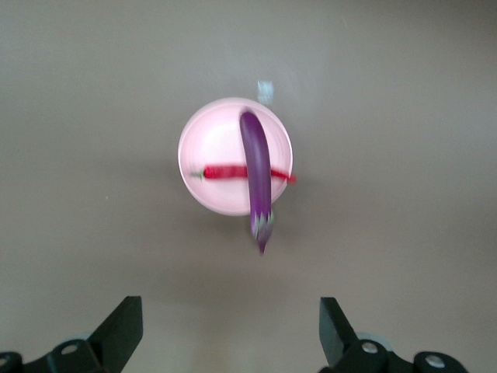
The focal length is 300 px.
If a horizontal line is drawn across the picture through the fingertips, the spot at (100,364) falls below it.
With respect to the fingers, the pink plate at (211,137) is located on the left.
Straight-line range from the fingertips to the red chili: 38.5 centimeters.
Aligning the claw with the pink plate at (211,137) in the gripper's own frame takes 6.0 centimeters left and 12.1 centimeters up.
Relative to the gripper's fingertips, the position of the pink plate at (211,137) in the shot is higher.
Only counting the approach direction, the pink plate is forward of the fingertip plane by 38.1 centimeters.
